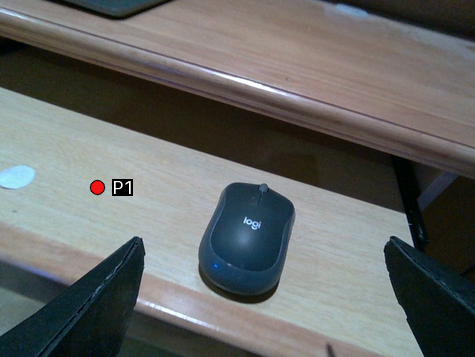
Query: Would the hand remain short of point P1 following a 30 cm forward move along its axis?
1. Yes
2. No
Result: 2
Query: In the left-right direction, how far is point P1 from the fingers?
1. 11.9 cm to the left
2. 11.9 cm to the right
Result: 1
